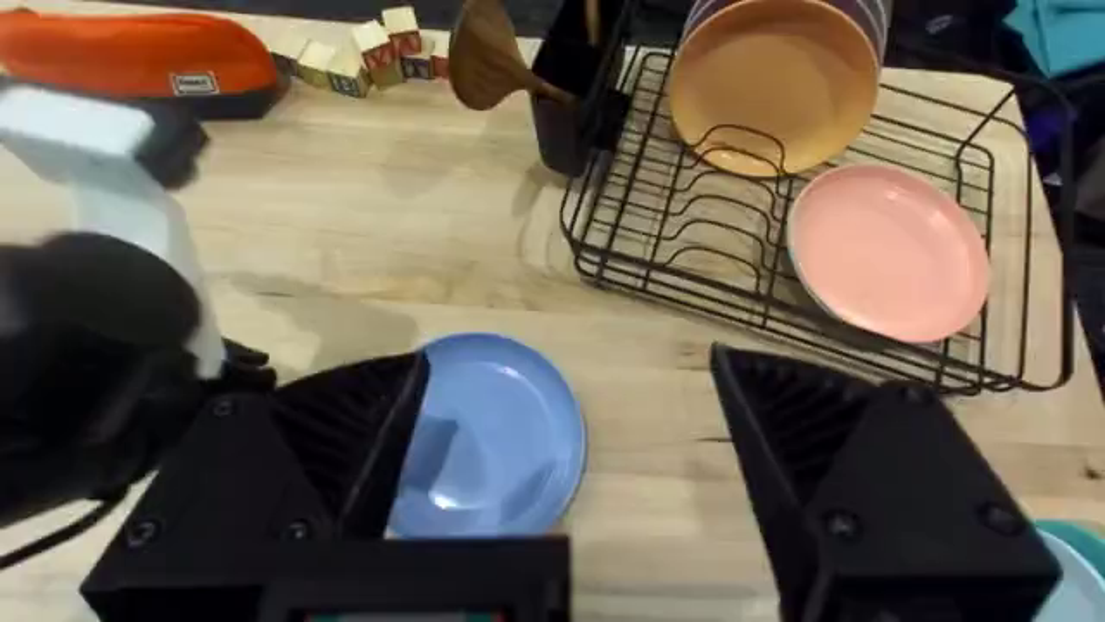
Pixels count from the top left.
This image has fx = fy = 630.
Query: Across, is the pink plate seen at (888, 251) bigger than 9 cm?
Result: yes
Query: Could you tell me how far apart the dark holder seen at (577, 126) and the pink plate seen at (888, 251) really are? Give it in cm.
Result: 30.8 cm
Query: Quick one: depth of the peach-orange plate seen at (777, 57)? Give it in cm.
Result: 55.0 cm
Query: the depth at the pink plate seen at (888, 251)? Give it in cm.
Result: 57.6 cm
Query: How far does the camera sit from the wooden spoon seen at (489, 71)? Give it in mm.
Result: 428 mm
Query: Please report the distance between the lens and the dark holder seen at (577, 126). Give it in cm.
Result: 51.6 cm
